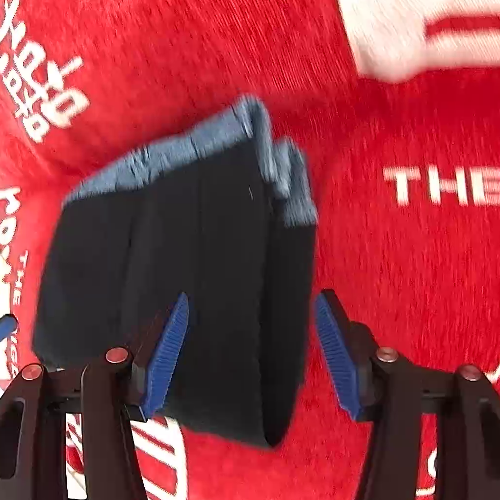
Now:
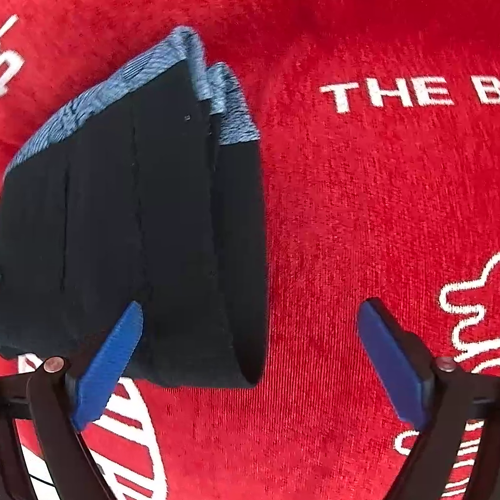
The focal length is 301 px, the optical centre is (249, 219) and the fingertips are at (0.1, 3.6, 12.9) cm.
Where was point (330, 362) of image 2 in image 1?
[353, 427]
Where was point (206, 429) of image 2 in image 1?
[232, 464]
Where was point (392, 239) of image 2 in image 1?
[425, 331]
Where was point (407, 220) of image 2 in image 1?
[443, 315]
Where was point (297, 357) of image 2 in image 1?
[325, 418]
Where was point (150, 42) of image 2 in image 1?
[222, 105]
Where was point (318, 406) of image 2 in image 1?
[335, 461]
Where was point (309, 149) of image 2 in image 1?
[366, 237]
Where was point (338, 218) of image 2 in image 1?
[382, 307]
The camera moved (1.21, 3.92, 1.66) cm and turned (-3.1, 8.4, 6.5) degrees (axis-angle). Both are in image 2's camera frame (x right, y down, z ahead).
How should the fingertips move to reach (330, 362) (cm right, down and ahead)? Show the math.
Same point in image 1: (353, 427)
Lens distortion: too large to triangulate
Estimated depth ≈ 15.5 cm
Right of the camera ≈ 4.7 cm
Down from the camera ≈ 8.2 cm
From the fingertips = (right, down, depth) − fingertips = (4.7, 8.2, 15.5) − (0.1, 3.6, 12.9) = (4.6, 4.6, 2.6) cm
Would closing now pinch that exact spot? no
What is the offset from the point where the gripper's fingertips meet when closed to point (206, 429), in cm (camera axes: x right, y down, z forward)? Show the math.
Same point in image 1: (232, 464)
Lens distortion: too large to triangulate
Estimated depth ≈ 16.9 cm
Right of the camera ≈ -3.0 cm
Down from the camera ≈ 14.5 cm
From the fingertips = (right, down, depth) − fingertips = (-3.0, 14.5, 16.9) − (0.1, 3.6, 12.9) = (-3.1, 10.9, 4.0) cm
Would closing now pinch that exact spot? no
